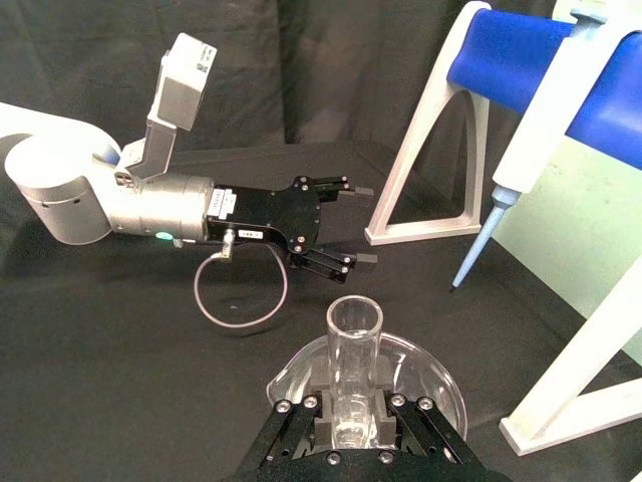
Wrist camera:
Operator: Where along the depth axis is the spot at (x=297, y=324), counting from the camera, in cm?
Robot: 39.2 cm
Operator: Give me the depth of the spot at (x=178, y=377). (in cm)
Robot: 33.8 cm
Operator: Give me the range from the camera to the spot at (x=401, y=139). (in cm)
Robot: 83.4 cm
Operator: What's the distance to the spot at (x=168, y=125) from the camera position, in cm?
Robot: 25.3 cm
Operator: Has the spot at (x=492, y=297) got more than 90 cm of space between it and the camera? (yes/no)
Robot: no
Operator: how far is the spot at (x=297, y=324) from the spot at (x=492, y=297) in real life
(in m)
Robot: 0.225 m
